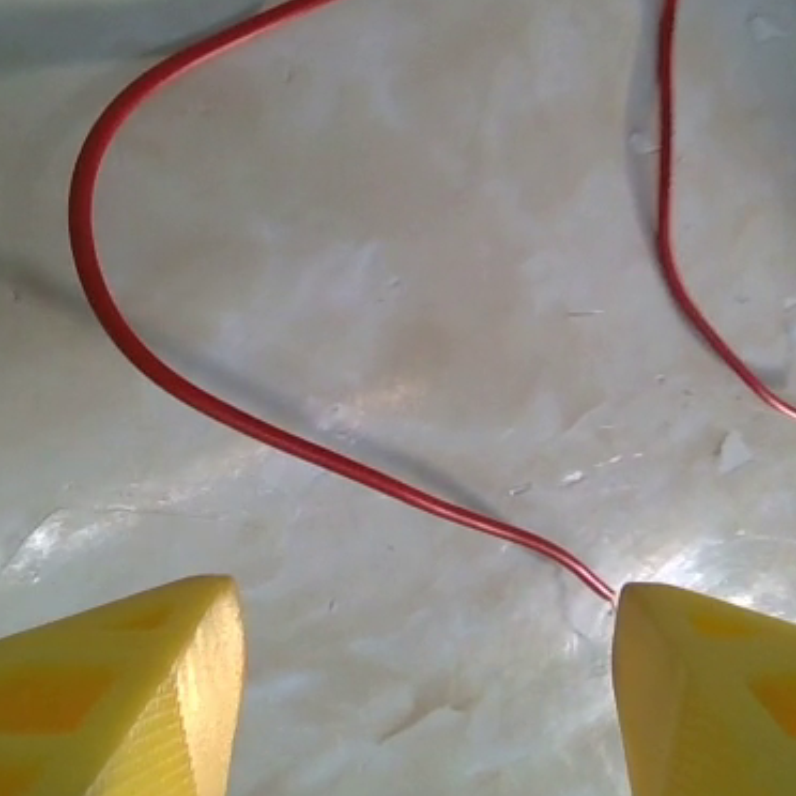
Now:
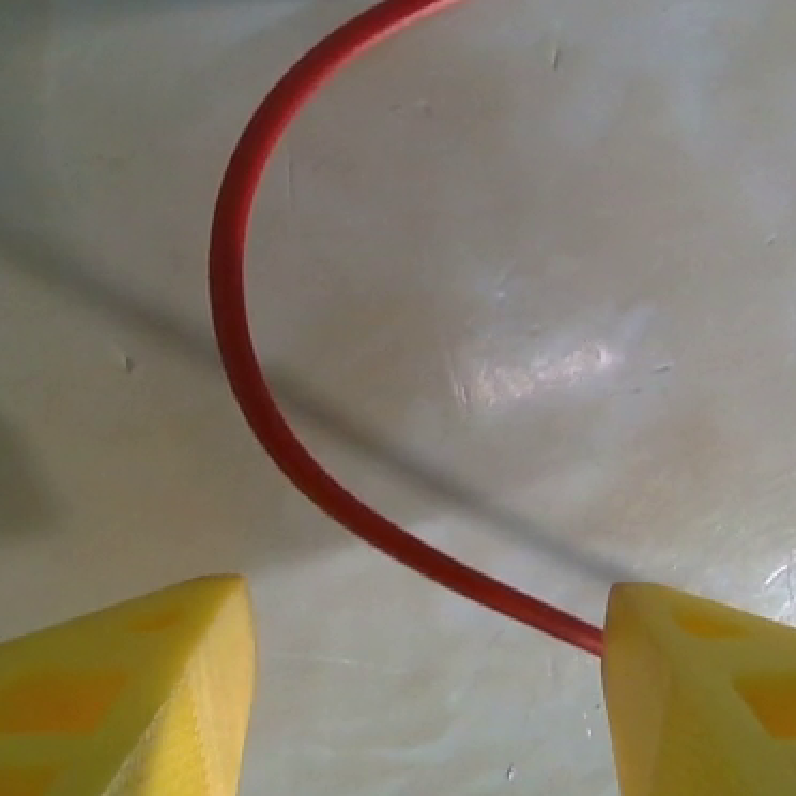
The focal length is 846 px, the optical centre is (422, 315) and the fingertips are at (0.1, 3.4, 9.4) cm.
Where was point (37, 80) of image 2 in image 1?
out of view
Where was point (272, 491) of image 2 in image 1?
[126, 381]
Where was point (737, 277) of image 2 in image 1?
[436, 217]
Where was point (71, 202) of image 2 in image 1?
out of view
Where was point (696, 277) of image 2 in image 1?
[407, 218]
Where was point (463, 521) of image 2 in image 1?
[271, 400]
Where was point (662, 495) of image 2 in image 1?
[410, 379]
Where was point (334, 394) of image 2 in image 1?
[167, 312]
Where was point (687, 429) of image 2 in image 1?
[420, 327]
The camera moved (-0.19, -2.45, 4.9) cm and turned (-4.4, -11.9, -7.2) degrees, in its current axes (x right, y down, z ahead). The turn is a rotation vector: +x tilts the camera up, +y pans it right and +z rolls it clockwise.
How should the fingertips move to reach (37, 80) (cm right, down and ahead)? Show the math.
Same point in image 1: out of view, so can't triangulate
Depth ≈ 7.8 cm
Right of the camera = (x − centre x) × depth / focal length = (37 − 422) × 7.8 / 846 = -3.5 cm
Down from the camera = (y − centre y) × depth / focal length = (80 − 315) × 7.8 / 846 = -2.2 cm
From the fingertips = (right, down, depth) − fingertips = (-3.5, -2.2, 7.8) − (0.1, 3.4, 9.4) = (-3.6, -5.6, -1.6) cm
Would closing now pinch that exact spot? no
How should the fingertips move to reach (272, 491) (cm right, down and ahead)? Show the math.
Same point in image 1: (126, 381)
Lens distortion: small
Without the rotation = (126, 381) rotated by (4.4, 11.9, 7.2) degrees = (311, 289)
Shift in y = 289 − 491 = -202 px
Pixels from centre = 289 − 315 = -26 px
Depth = (focal length × move down − pixels from centre × move ahead) / shift = (846 × (-2.45) − (-26) × 4.9) / (-202) = (-2072.7 − (-127.4)) / (-202) = -1945.3 / (-202) = 9.6 cm
Right of the camera = (x − centre x) × depth / focal length = (272 − 422) × 9.6 / 846 = -1.7 cm
Down from the camera = (y − centre y) × depth / focal length = (491 − 315) × 9.6 / 846 = 2.0 cm
From the fingertips = (right, down, depth) − fingertips = (-1.7, 2.0, 9.6) − (0.1, 3.4, 9.4) = (-1.8, -1.4, 0.2) cm
Would closing now pinch that exact spot? maybe
